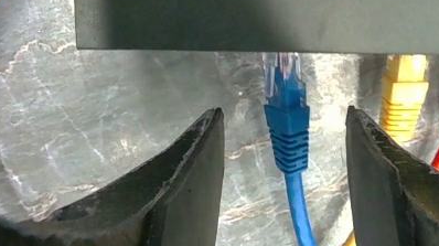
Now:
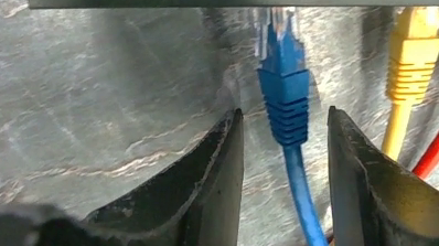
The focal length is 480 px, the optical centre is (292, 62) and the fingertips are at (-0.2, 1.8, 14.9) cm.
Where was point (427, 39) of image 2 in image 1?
[414, 82]
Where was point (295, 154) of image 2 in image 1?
[296, 182]
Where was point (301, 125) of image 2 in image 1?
[302, 154]
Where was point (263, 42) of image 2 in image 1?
[270, 81]
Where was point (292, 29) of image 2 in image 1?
[296, 70]
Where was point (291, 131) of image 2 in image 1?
[293, 160]
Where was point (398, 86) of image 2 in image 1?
[389, 124]
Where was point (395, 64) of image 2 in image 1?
[386, 104]
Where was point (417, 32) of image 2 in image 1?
[405, 76]
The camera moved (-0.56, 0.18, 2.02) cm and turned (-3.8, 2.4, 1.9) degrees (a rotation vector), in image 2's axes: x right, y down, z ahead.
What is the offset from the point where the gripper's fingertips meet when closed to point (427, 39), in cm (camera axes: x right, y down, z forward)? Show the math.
Match in image 1: (414, 82)
Lens distortion: small
With the camera's turn undone = (414, 82) rotated by (3.8, -2.4, -1.9) degrees = (393, 46)
Shift in x = 393 - 427 = -34 px
Pixels from centre = 393 - 292 = 101 px
Depth = (focal length * move right - pixels from centre * move ahead) / shift = (480 * (-0.56) - 101 * 2.02) / (-34) = (-268.8 - 204.02) / (-34) = -472.82 / (-34) = 13.9 cm
Right of the camera = (x - centre x) * depth / focal length = (427 - 292) * 13.9 / 480 = 3.9 cm
Down from the camera = (y - centre y) * depth / focal length = (39 - 62) * 13.9 / 480 = -0.7 cm
Offset = (right, down, depth) - fingertips = (3.9, -0.7, 13.9) - (-0.2, 1.8, 14.9) = (4.1, -2.5, -1.0) cm
Would the fingertips close on that exact spot? no
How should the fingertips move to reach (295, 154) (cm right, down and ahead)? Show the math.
Match in image 1: (296, 182)
Lens distortion: small
With the camera's turn undone = (296, 182) rotated by (3.8, -2.4, -1.9) degrees = (279, 149)
Shift in x = 279 - 295 = -16 px
Pixels from centre = 279 - 292 = -13 px
Depth = (focal length * move right - pixels from centre * move ahead) / shift = (480 * (-0.56) - (-13) * 2.02) / (-16) = (-268.8 - (-26.26)) / (-16) = -242.54 / (-16) = 15.2 cm
Right of the camera = (x - centre x) * depth / focal length = (295 - 292) * 15.2 / 480 = 0.1 cm
Down from the camera = (y - centre y) * depth / focal length = (154 - 62) * 15.2 / 480 = 2.9 cm
Offset = (right, down, depth) - fingertips = (0.1, 2.9, 15.2) - (-0.2, 1.8, 14.9) = (0.3, 1.1, 0.3) cm
Would the fingertips close on that exact spot? yes
